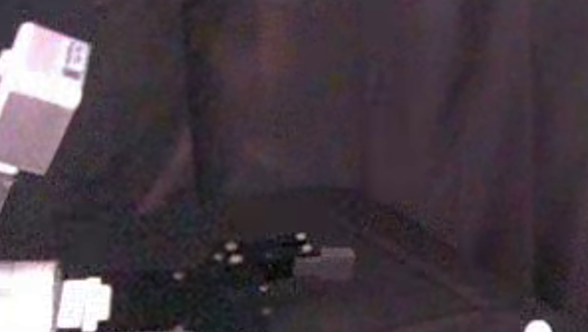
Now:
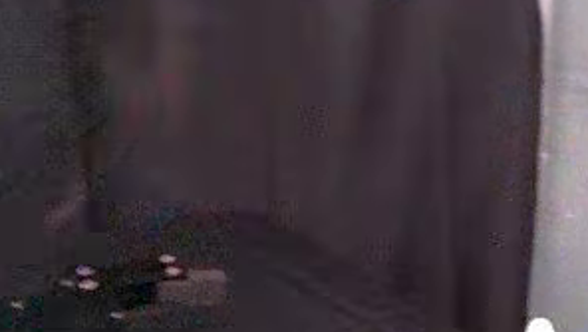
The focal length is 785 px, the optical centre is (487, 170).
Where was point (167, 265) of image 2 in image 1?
[302, 242]
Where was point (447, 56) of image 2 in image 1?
[536, 38]
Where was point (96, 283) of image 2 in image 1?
[242, 257]
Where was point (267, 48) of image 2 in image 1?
[363, 29]
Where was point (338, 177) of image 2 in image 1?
[427, 154]
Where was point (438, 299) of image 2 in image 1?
[518, 273]
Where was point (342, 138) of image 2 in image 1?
[432, 116]
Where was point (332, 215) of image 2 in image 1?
[420, 190]
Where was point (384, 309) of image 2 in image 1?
[478, 284]
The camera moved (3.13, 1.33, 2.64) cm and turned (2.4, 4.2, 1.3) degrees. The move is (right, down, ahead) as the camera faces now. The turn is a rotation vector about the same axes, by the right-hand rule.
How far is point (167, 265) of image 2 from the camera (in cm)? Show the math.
In image 1: (302, 242)
Lens distortion: small
Without the rotation = (302, 242) rotated by (-2.4, -4.2, -1.3) degrees = (241, 282)
Disparity in x = 241 - 167 = 74 px
Pixels from centre = 241 - 487 = -246 px
Depth = (focal length × move right - pixels from centre × move ahead) / disparity = (785 × 3.13 - (-246) × 2.64) / 74 = (2457.05 - (-649.44)) / 74 = 3106.49 / 74 = 42.0 cm
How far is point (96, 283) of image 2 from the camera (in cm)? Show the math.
In image 1: (242, 257)
Lens distortion: small
Without the rotation = (242, 257) rotated by (-2.4, -4.2, -1.3) degrees = (178, 300)
Disparity in x = 178 - 96 = 82 px
Pixels from centre = 178 - 487 = -309 px
Depth = (focal length × move right - pixels from centre × move ahead) / disparity = (785 × 3.13 - (-309) × 2.64) / 82 = (2457.05 - (-815.76)) / 82 = 3272.81 / 82 = 39.9 cm
